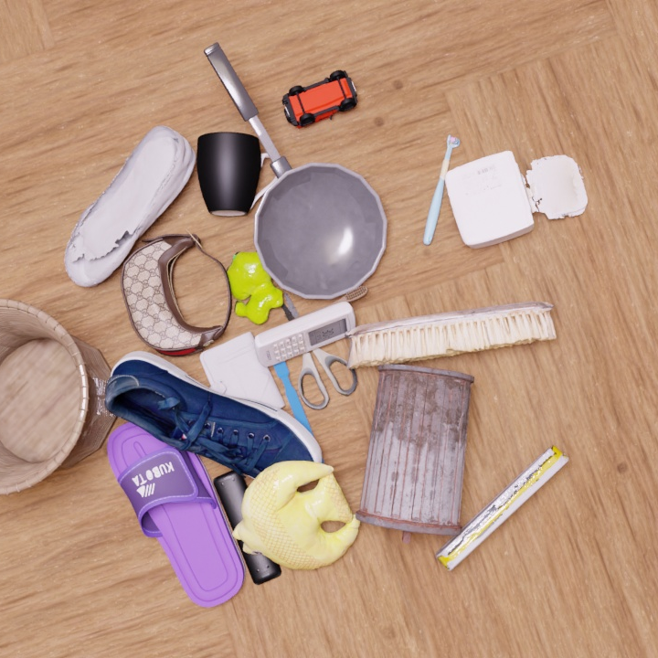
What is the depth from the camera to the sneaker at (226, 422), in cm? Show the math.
Edge pixels: (112, 370), (321, 461)
Real span across the view ≈ 28.3 cm
Span in pixels = √((321 - 112)² + (461 - 370)²) = 228 px
Focal length ≈ 840 px
Distance from the camera = focal length · real span / span in pixels = 840 · 28.3 / 228 = 104.3 cm
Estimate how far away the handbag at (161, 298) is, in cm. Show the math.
Edge pixels: (177, 234), (177, 356)
Real span across the view ≈ 16.2 cm
Span in pixels = 356 - 234 = 122 px
Distance from the camera = focal length · real span / span in pixels = 840 · 16.2 / 122 = 111.5 cm
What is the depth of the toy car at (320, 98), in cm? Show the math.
Edge pixels: (284, 112), (354, 86)
Real span across the view ≈ 10.3 cm
Span in pixels = √((354 - 284)² + (112 - 86)²) = 75 px
Distance from the camera = focal length · real span / span in pixels = 840 · 10.3 / 75 = 115.4 cm
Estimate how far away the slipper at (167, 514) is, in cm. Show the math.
Edge pixels: (129, 422), (221, 604)
Real span across the view ≈ 26.2 cm
Span in pixels = √((221 - 129)² + (604 - 422)²) = 204 px
Distance from the camera = focal length · real span / span in pixels = 840 · 26.2 / 204 = 107.9 cm
